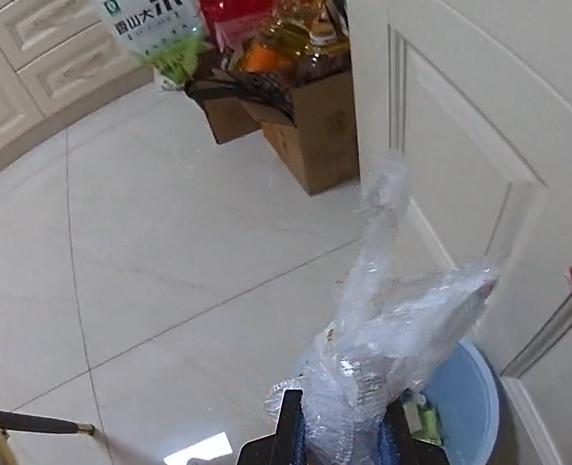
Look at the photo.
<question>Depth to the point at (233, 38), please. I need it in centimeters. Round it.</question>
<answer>104 cm</answer>
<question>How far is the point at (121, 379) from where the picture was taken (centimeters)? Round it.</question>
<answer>93 cm</answer>
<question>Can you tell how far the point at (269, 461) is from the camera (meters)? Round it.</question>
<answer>0.09 m</answer>
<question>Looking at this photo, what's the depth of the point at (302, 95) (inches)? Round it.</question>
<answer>31 in</answer>
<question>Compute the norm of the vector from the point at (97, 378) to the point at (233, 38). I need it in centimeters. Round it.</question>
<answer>88 cm</answer>
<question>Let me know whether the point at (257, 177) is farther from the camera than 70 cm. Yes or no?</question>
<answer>yes</answer>
